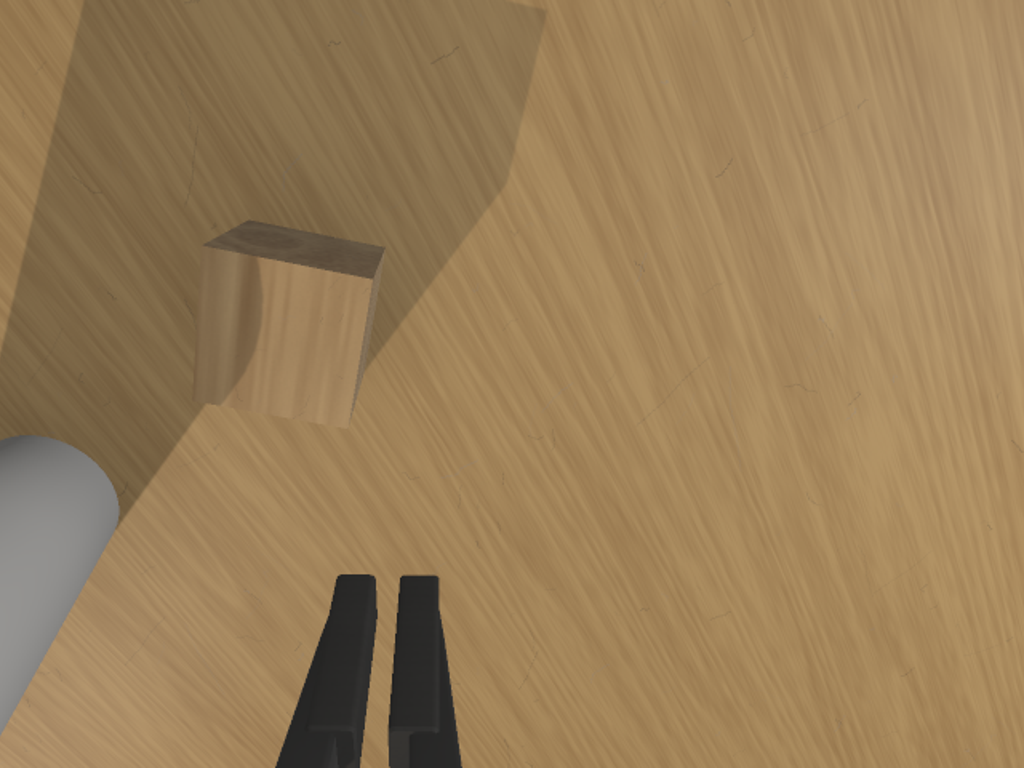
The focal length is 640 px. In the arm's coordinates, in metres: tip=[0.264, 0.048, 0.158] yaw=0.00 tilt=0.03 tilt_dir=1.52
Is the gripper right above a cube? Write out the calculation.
Cube: at (285, 322)
Going straight down, the gripper lands at: (406, 418)
Error right in the picture ≈ -0.028 m
Error up in the picture ≈ 0.046 m
Picture right, in the arm's axes = (cos(yaw), sin(yaw)) = (cos(0.00), sin(0.00)) = (1.000, 0.000)
Picture up, in the arm's axes = (-sin(yaw), cos(yaw)) = (0.000, 1.000)
Move = error right × picture right + error up × picture up = -0.028 × (1.000, 0.000) + 0.046 × (0.000, 1.000) = (-0.028, 0.046) m
Goal = tip + move = (0.264, 0.048) + (-0.028, 0.046) = (0.236, 0.094) m
Length of the move = √((-0.028)² + 0.046²) = 0.054 m
Lined up (within 0.02 m)? 0.054 ≥ 0.02, so no
